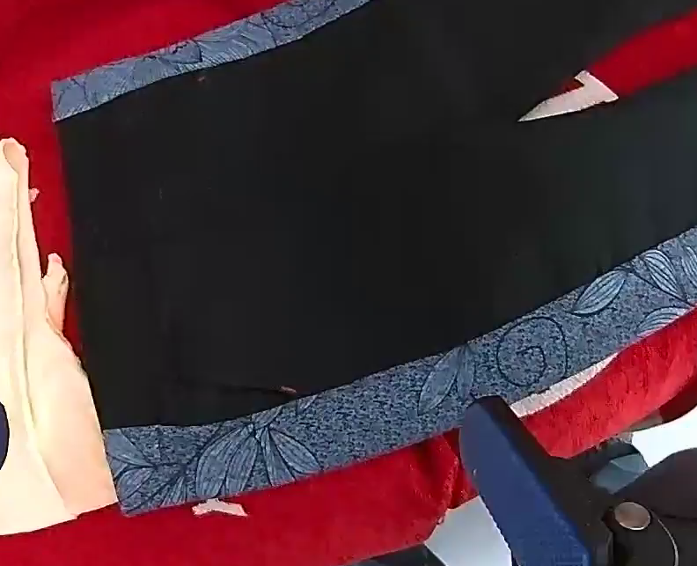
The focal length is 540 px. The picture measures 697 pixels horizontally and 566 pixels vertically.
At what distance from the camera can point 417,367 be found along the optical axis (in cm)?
33.0

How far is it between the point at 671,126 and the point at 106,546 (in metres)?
0.550

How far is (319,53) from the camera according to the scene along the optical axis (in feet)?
1.285

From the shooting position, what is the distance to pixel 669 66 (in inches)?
15.21

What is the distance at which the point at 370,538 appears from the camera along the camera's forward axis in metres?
0.386

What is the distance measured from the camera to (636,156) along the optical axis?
36.6 cm

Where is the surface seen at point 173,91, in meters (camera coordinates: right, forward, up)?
(-0.131, 0.383, 0.147)

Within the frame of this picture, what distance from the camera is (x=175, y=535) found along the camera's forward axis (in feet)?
1.197

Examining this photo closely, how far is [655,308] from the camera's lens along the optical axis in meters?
0.343

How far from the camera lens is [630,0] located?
395 millimetres

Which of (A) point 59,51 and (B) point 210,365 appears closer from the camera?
(B) point 210,365

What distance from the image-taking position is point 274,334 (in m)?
0.337

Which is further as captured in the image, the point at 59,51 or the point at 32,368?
the point at 59,51

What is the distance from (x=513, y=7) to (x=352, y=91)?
0.521ft

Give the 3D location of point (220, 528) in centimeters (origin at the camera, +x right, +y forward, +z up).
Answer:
(-8.7, 36.9, -18.5)

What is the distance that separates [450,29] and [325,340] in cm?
25.3

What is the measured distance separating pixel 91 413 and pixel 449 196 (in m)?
0.285

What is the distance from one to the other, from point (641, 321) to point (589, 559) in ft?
1.043

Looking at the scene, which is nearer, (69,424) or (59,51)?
(69,424)

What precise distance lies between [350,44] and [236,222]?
0.547ft

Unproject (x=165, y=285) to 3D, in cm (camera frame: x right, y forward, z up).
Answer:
(-12.0, 34.4, -0.3)
